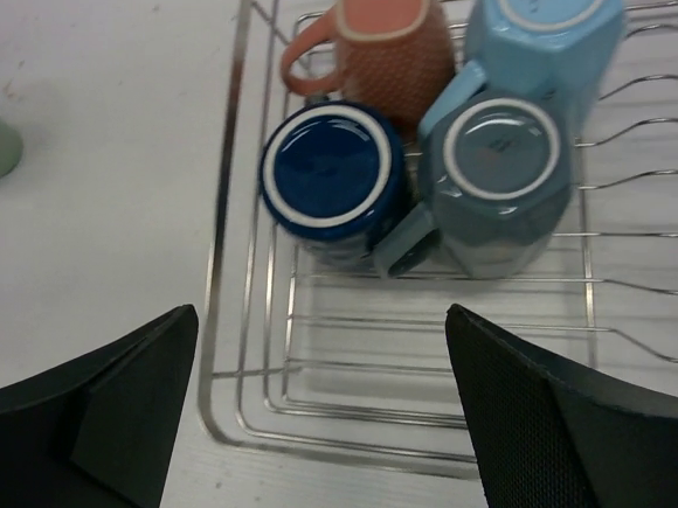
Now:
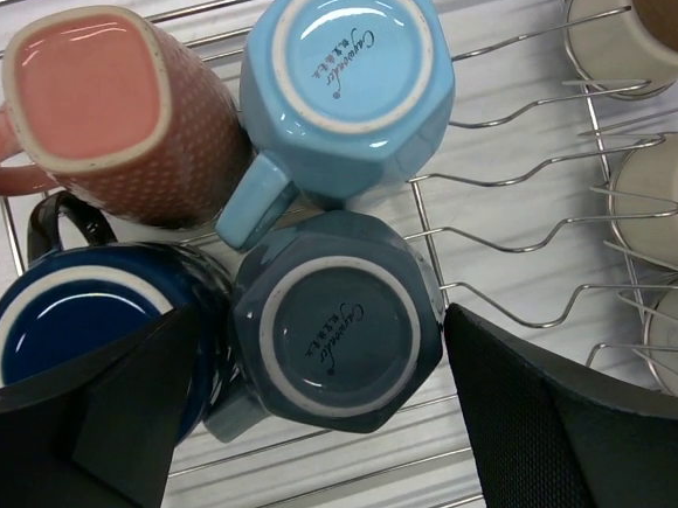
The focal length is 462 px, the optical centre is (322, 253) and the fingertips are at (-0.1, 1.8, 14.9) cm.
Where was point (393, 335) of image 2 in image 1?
[535, 158]
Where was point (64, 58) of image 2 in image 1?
out of view
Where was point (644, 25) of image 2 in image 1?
out of view
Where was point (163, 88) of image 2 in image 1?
out of view
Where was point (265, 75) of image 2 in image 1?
out of view
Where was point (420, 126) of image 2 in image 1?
[591, 33]
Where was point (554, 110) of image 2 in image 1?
out of view
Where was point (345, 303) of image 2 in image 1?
[508, 135]
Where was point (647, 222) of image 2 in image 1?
out of view
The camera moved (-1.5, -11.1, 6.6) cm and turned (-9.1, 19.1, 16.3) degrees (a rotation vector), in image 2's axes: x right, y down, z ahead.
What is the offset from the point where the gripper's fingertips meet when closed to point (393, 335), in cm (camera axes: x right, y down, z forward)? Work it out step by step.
Match in image 1: (535, 158)
Lens distortion: small
With the camera's turn undone = (535, 158) rotated by (9.1, -19.1, -16.3) degrees = (332, 56)
Disparity in y = 56 - 335 = -279 px
Pixels from centre = 56 - 253 = -197 px
Depth = (focal length * move down - pixels from centre * move ahead) / disparity = (462 * (-11.1) - (-197) * 6.6) / (-279) = (-5128.2 - (-1300.2)) / (-279) = -3828 / (-279) = 13.7 cm
Right of the camera = (x - centre x) * depth / focal length = (393 - 322) * 13.7 / 462 = 2.1 cm
Down from the camera = (y - centre y) * depth / focal length = (335 - 253) * 13.7 / 462 = 2.4 cm
Offset = (right, down, depth) - fingertips = (2.1, 2.4, 13.7) - (-0.1, 1.8, 14.9) = (2.2, 0.6, -1.2) cm
If I closed now, would that point be between the fingertips? maybe
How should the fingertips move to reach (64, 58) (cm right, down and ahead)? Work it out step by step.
Match in image 1: out of view, so can't triangulate
Depth: about 14.0 cm
Right of the camera = (x - centre x) * depth / focal length = (64 - 322) * 14.0 / 462 = -7.8 cm
Down from the camera = (y - centre y) * depth / focal length = (58 - 253) * 14.0 / 462 = -5.9 cm
Offset = (right, down, depth) - fingertips = (-7.8, -5.9, 14.0) - (-0.1, 1.8, 14.9) = (-7.7, -7.7, -0.9) cm
If I closed now, would that point be between the fingertips? no
